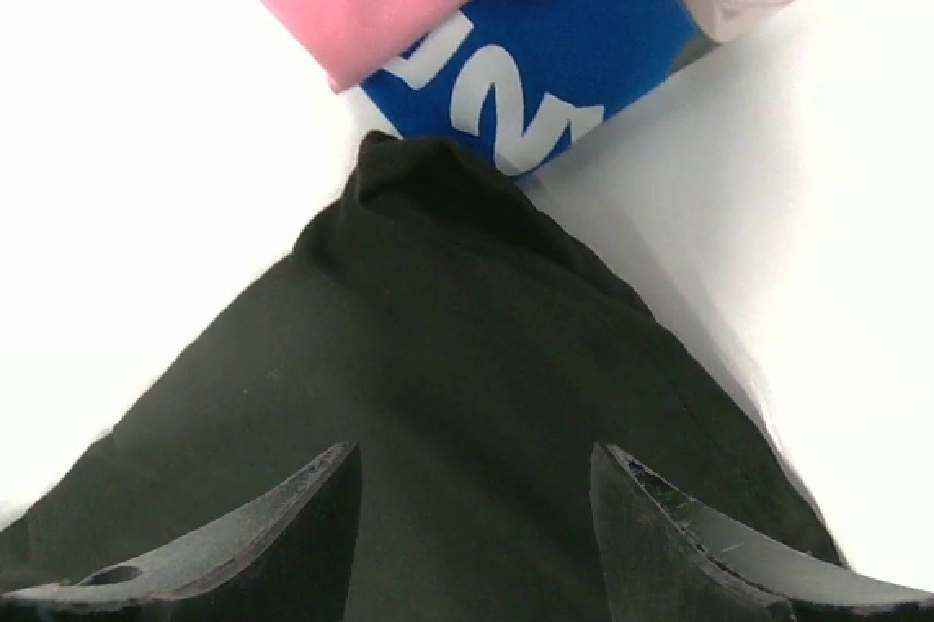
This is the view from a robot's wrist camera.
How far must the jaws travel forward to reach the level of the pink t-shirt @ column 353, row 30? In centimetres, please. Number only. 5.4
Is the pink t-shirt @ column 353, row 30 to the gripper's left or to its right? left
